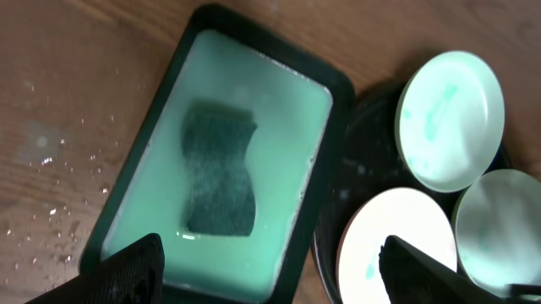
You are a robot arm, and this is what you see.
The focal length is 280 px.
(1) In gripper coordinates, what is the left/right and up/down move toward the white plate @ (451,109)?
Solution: In gripper coordinates, pointing the fingers straight at the white plate @ (451,109) calls for a shift of 9.9 inches to the right and 1.6 inches down.
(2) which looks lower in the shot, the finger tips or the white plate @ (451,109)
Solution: The finger tips are lower in the shot.
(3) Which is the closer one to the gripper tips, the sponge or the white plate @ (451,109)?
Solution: Looking at the sponge and the white plate @ (451,109), the one closer to the robot's fingers is the sponge.
